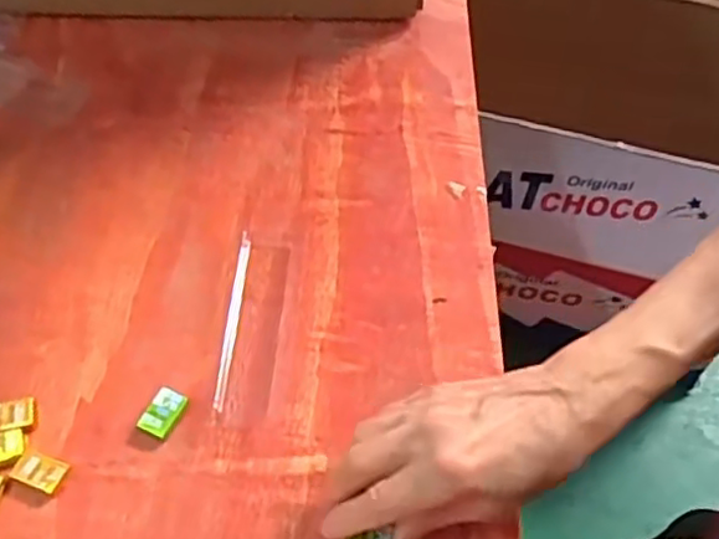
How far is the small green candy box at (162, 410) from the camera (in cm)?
41.0
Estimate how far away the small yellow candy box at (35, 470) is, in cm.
39.1
